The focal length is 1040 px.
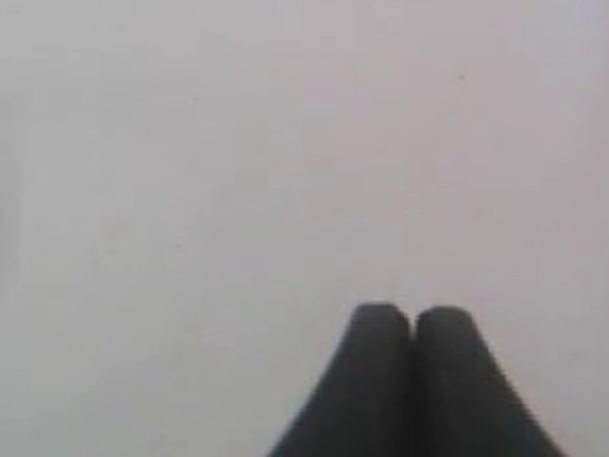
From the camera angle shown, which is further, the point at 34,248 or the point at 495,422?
the point at 34,248

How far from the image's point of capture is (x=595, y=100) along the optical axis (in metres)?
0.398

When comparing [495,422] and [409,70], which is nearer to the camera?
[495,422]

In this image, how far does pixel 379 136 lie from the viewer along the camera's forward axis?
1.312 feet

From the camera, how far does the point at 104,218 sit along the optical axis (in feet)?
1.266

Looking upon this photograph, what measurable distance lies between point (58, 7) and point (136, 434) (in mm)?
263

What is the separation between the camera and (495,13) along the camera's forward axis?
45.3 cm

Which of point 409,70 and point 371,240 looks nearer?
point 371,240

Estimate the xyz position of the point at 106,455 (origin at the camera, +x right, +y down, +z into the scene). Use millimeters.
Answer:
(-55, 63, 310)

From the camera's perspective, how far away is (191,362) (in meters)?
0.330

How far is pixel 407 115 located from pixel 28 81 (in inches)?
6.63

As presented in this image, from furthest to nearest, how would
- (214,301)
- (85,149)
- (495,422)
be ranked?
1. (85,149)
2. (214,301)
3. (495,422)

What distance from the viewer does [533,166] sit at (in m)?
0.375

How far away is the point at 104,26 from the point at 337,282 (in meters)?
0.207

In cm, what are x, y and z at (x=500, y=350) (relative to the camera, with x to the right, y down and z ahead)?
(5.9, 3.7, 31.6)

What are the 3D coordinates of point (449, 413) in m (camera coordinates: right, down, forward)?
(0.013, 0.016, 0.093)

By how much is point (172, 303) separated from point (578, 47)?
0.660ft

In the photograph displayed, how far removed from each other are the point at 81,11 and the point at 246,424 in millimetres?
262

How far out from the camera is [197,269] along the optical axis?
360 millimetres

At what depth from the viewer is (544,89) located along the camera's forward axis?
407 mm

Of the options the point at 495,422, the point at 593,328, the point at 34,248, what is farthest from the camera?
the point at 34,248

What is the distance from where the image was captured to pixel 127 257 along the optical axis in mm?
369
